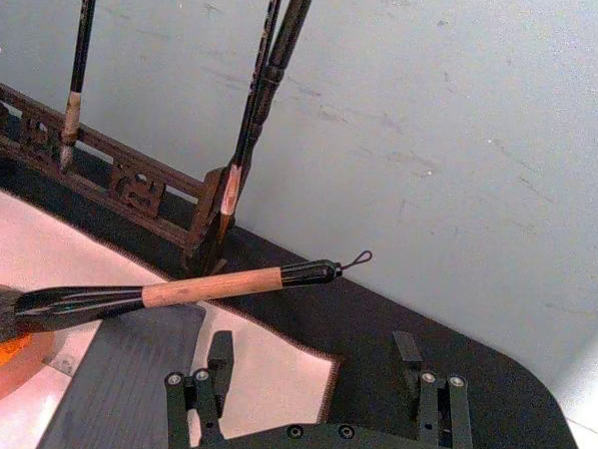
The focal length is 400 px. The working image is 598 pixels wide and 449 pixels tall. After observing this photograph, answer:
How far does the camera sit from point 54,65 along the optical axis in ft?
1.586

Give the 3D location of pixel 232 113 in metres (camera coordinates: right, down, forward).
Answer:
(-0.075, -0.126, 0.446)

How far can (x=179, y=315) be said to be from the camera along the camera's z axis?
25.6 cm

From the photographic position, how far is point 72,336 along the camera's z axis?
26.4cm

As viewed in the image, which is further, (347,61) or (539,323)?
(539,323)

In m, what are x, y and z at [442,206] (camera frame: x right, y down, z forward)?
(0.153, -0.019, 0.423)

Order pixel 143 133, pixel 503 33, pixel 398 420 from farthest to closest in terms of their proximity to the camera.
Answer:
1. pixel 143 133
2. pixel 503 33
3. pixel 398 420

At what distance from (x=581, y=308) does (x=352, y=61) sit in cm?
35.6

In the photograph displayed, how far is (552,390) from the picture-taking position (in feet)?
1.525

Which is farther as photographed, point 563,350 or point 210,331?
point 563,350

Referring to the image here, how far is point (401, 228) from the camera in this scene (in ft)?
1.452

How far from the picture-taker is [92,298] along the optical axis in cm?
23.4

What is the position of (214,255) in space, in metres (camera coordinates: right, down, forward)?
(-0.068, 0.025, 0.320)

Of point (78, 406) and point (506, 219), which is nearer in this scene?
point (78, 406)

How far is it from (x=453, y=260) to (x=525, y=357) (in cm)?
14.8

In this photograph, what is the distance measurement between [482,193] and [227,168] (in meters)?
0.272

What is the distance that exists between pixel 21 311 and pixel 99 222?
162 mm

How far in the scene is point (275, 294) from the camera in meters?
0.395

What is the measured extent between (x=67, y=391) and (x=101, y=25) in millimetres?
420

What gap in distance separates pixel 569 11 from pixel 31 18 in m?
0.577

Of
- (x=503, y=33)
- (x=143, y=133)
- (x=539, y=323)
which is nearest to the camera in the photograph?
(x=503, y=33)

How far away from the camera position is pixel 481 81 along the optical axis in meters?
0.370

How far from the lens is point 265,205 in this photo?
47.6 centimetres
